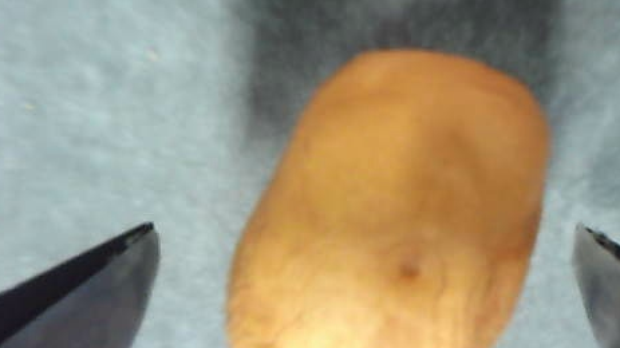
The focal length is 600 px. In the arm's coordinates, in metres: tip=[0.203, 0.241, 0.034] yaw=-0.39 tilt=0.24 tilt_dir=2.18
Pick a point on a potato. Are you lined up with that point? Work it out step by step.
Potato: at (382, 263)
Spot straight below the gripper: (378, 240)
Offset right in the image ~ 0.007 m
Offset up in the image ~ 0.012 m (as if seen from straight overhead; perspective puts the point's pixel below the landing spot)
Image right, in the arm's axes = (cos(yaw), sin(yaw)) = (cos(-0.39), sin(-0.39)) = (0.925, -0.380)
Image up, in the arm's axes = (-sin(yaw), cos(yaw)) = (0.380, 0.925)
Move = offset right * image right + offset up * image up = 0.007 * (0.925, -0.380) + 0.012 * (0.380, 0.925) = (0.011, 0.008) m
New position = tip + move = (0.203, 0.241) + (0.011, 0.008) = (0.214, 0.249) m
Distance to move = sqrt(0.011**2 + 0.008**2) = 0.014 m
Lined up (within 0.02 m)? 0.014 < 0.02, so yes
